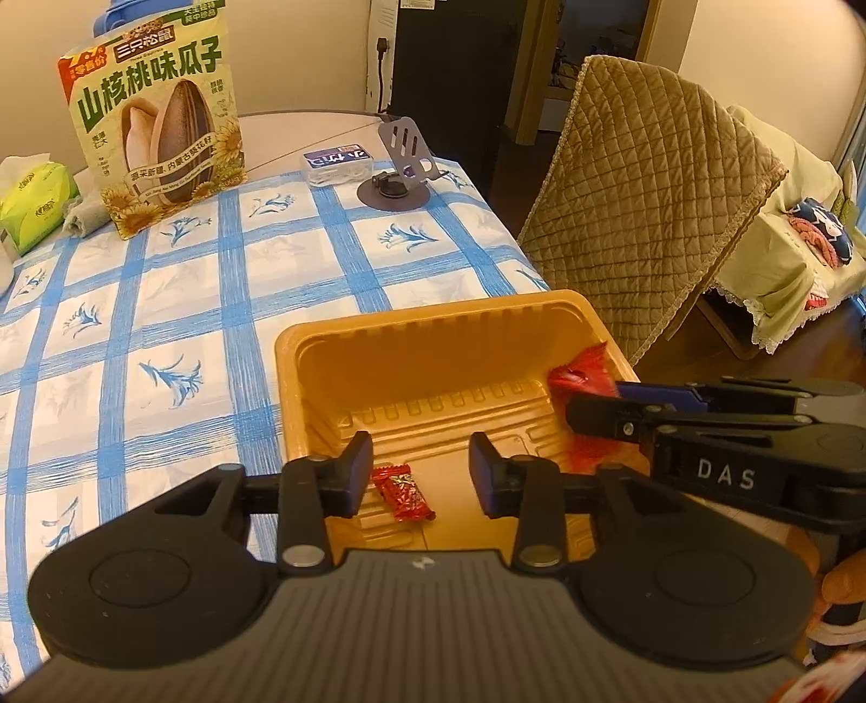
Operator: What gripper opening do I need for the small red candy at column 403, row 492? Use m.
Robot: Something like 0.022 m.
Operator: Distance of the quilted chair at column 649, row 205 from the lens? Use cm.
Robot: Roughly 60.6 cm.
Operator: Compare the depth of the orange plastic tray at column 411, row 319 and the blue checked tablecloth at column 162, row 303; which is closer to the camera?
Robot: The orange plastic tray is in front.
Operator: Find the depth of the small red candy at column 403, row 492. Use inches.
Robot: 8.9 in, roughly.
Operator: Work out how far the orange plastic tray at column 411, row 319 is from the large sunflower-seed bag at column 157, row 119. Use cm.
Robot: approx 37.4 cm
